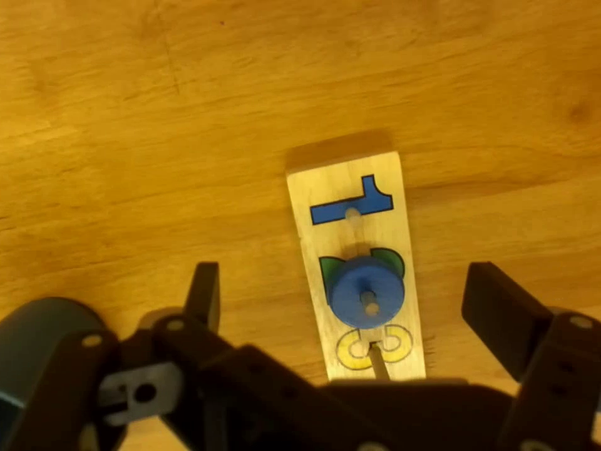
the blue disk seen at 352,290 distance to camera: 8.8 inches
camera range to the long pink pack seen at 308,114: long pink pack not found
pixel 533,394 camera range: 3.4 inches
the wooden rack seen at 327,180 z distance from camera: 8.5 inches
